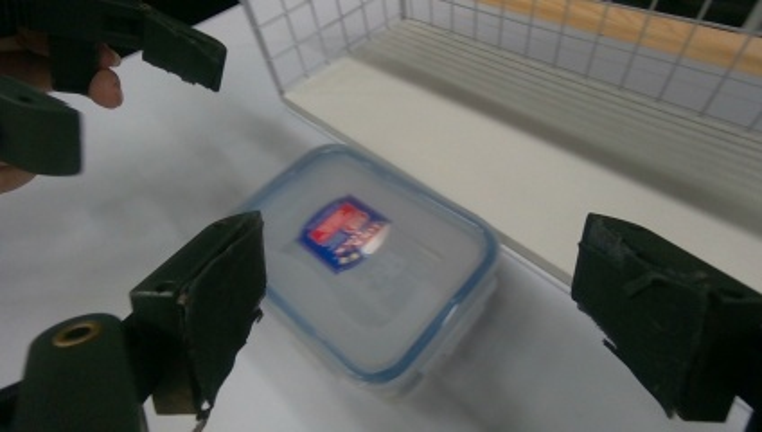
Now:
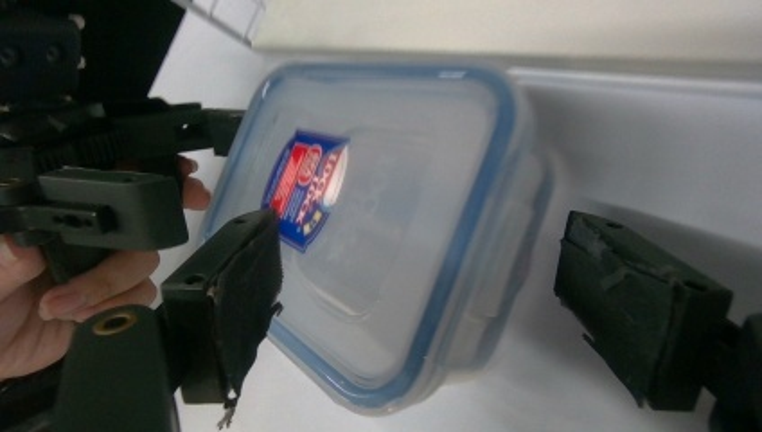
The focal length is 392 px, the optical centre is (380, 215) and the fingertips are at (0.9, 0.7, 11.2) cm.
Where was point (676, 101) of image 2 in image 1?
[548, 289]
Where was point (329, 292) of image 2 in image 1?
[349, 307]
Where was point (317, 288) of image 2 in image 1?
[340, 301]
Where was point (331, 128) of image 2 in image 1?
[378, 208]
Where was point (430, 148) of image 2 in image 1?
[445, 252]
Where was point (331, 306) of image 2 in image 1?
[347, 317]
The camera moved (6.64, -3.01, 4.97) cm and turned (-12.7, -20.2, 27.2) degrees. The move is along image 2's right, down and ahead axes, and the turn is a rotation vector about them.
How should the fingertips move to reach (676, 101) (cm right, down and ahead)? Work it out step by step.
Match in image 1: (548, 289)
Lens distortion: small
With the camera's turn undone = (548, 289) rotated by (12.7, 20.2, -27.2) degrees = (746, 64)
Shift in x = 746 - 676 = 70 px
Pixels from centre = 746 - 380 = 366 px
Depth = (focal length * move right - pixels from centre * move ahead) / shift = (392 * 6.64 - 366 * 4.97) / 70 = (2602.88 - 1819.02) / 70 = 783.86 / 70 = 11.2 cm
Right of the camera = (x - centre x) * depth / focal length = (676 - 380) * 11.2 / 392 = 8.5 cm
Down from the camera = (y - centre y) * depth / focal length = (101 - 215) * 11.2 / 392 = -3.3 cm
From the fingertips = (right, down, depth) - fingertips = (8.5, -3.3, 11.2) - (0.9, 0.7, 11.2) = (7.6, -4.0, 0.0) cm
Between the fingers? no
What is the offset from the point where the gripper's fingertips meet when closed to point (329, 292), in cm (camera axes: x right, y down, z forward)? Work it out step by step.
Match in image 1: (349, 307)
Lens distortion: small
With the camera's turn undone = (349, 307) rotated by (12.7, 20.2, -27.2) degrees = (511, 194)
Shift in x = 511 - 329 = 182 px
Pixels from centre = 511 - 380 = 131 px
Depth = (focal length * move right - pixels from centre * move ahead) / shift = (392 * 6.64 - 131 * 4.97) / 182 = (2602.88 - 651.07) / 182 = 1951.81 / 182 = 10.7 cm
Right of the camera = (x - centre x) * depth / focal length = (329 - 380) * 10.7 / 392 = -1.4 cm
Down from the camera = (y - centre y) * depth / focal length = (292 - 215) * 10.7 / 392 = 2.1 cm
From the fingertips = (right, down, depth) - fingertips = (-1.4, 2.1, 10.7) - (0.9, 0.7, 11.2) = (-2.3, 1.4, -0.5) cm
Between the fingers? maybe
